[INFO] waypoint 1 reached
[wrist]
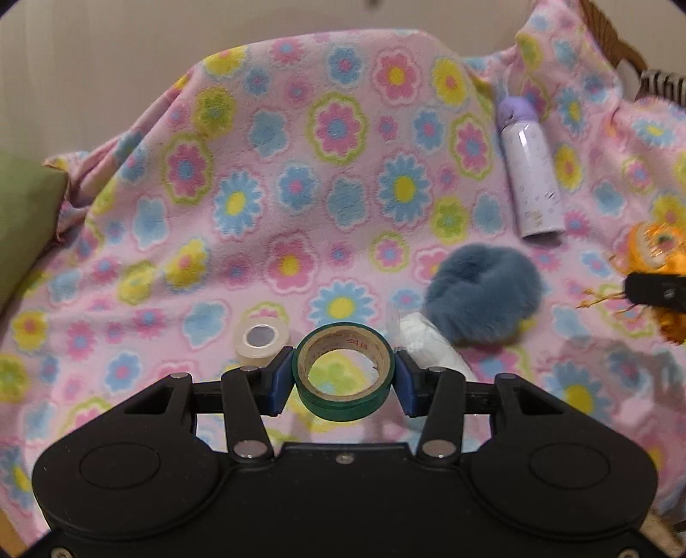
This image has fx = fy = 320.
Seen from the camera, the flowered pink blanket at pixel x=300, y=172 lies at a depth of 0.329m.
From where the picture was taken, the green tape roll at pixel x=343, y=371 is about 0.246m away.
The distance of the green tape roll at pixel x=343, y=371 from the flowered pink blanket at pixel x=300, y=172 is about 0.211m.
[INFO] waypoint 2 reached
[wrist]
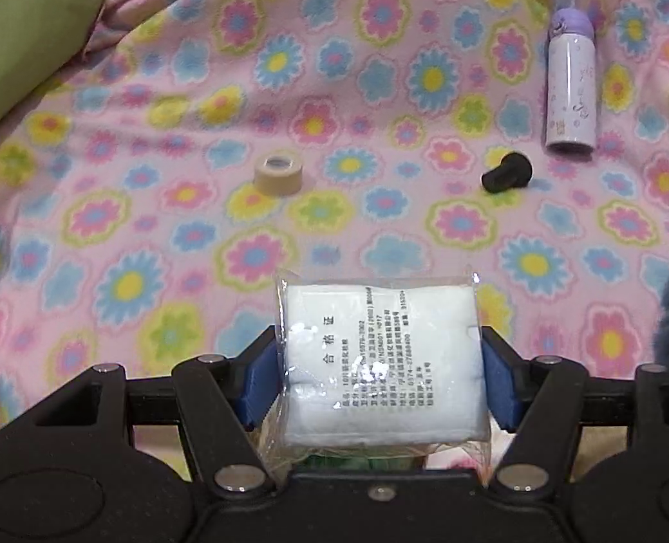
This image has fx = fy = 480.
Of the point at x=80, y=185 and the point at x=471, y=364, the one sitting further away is the point at x=80, y=185.
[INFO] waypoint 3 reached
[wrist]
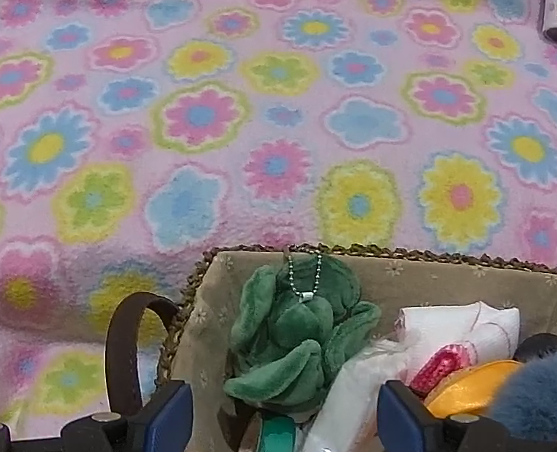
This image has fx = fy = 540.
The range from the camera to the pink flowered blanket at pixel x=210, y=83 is 0.396m.
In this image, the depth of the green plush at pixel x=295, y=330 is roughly 0.248m.
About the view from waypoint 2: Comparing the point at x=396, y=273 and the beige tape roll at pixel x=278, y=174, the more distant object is the beige tape roll at pixel x=278, y=174.
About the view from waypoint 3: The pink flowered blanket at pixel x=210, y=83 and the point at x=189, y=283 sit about 0.187m from each other.
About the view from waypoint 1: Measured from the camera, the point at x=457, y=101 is 0.329m away.
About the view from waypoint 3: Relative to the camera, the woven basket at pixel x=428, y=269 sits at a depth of 0.290m.
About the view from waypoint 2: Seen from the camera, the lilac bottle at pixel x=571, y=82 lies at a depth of 0.495m.
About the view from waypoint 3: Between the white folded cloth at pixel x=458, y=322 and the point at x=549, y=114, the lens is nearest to the white folded cloth at pixel x=458, y=322.
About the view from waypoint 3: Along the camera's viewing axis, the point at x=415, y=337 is 0.264m out.
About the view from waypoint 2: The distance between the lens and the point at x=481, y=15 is 0.504m.
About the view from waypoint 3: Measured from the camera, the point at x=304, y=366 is 0.235m away.
